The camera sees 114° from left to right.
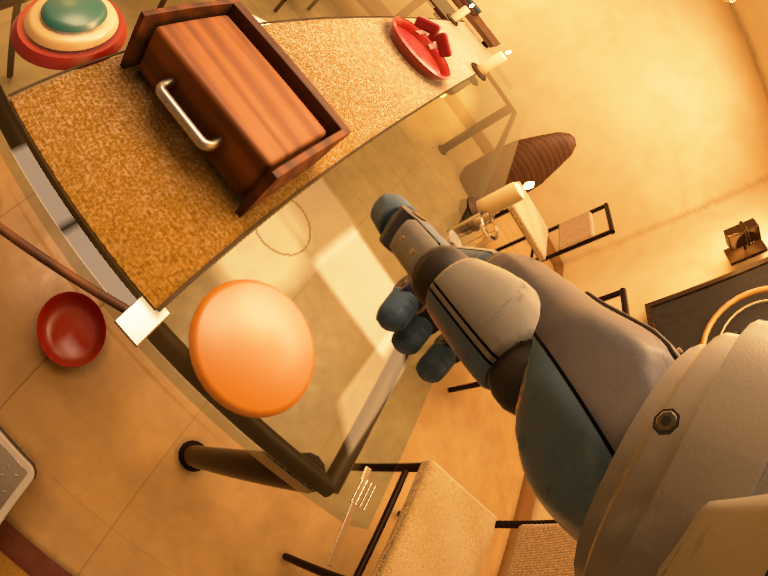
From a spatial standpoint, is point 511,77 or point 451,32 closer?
point 451,32

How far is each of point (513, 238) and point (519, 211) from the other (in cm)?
117.4

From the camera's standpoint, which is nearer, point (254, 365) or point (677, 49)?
point (254, 365)

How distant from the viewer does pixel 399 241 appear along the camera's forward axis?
120 mm

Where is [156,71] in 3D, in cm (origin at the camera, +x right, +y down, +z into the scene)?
(-32.4, -30.9, 42.1)

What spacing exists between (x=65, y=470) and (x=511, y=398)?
1.194 meters

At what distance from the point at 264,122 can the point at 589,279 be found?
373.6cm

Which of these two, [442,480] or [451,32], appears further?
[451,32]

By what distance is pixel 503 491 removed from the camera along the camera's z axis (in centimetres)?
205.6

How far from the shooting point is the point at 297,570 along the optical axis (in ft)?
3.515

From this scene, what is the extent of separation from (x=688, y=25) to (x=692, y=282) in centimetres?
226.0

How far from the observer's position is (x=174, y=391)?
1.035m

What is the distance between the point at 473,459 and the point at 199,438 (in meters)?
1.485

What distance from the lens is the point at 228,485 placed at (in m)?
1.044

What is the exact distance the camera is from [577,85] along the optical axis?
9.338ft

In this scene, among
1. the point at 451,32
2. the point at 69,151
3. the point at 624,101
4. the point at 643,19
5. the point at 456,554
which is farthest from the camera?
the point at 624,101

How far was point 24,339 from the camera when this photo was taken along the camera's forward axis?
735mm

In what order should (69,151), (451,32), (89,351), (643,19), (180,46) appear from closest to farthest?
(69,151), (180,46), (89,351), (451,32), (643,19)

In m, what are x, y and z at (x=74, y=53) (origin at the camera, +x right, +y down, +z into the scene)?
(-0.445, -0.337, 0.351)

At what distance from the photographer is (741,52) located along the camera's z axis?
1.867 meters

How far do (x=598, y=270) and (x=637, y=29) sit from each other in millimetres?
2377

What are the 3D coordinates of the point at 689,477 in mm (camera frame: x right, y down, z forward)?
(35, 22, 30)

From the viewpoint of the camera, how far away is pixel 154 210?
0.412 metres
